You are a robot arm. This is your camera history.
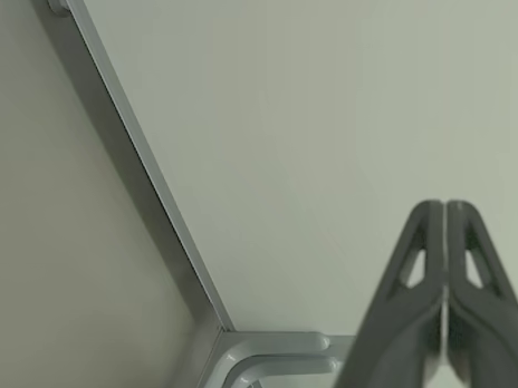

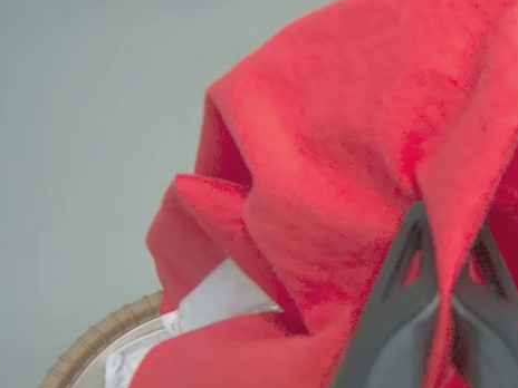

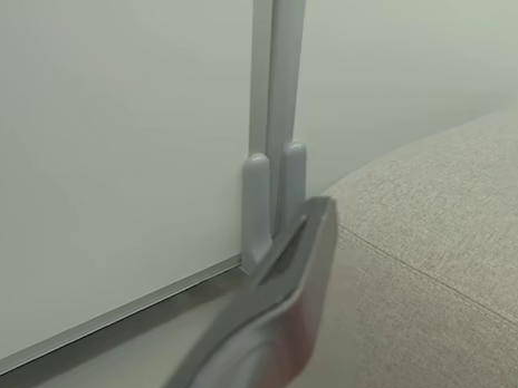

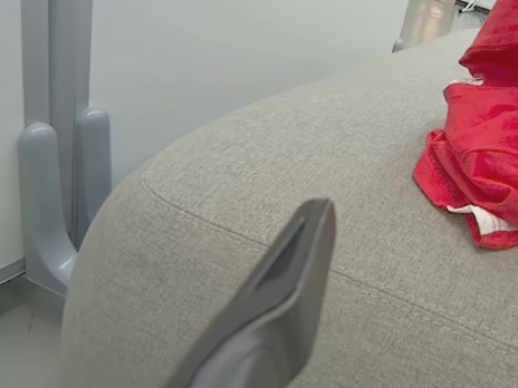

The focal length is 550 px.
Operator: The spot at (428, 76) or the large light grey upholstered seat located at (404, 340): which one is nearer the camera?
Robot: large light grey upholstered seat located at (404, 340)
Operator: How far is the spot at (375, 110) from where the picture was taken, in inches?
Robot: 18.2
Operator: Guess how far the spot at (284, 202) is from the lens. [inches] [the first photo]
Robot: 28.8
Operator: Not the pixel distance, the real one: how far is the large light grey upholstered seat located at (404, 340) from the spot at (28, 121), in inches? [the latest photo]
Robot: 18.6
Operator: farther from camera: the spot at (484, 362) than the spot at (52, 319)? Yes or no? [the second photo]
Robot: no
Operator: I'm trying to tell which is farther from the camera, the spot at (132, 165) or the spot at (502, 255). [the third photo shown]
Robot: spot at (132, 165)
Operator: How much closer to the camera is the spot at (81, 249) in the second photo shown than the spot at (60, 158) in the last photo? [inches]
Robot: 8.7
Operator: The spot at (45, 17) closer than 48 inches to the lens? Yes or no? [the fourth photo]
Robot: yes
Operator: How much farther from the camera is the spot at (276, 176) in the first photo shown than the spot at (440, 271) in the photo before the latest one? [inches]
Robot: 12.3
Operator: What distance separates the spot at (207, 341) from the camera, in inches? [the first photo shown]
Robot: 40.5
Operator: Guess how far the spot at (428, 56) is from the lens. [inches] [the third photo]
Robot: 36.3
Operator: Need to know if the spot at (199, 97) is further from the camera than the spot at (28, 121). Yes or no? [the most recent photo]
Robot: yes
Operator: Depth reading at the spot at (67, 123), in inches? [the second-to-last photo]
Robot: 23.5
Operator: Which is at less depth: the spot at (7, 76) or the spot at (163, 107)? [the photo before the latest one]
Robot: spot at (7, 76)
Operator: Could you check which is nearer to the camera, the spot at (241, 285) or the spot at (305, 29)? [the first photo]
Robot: spot at (305, 29)
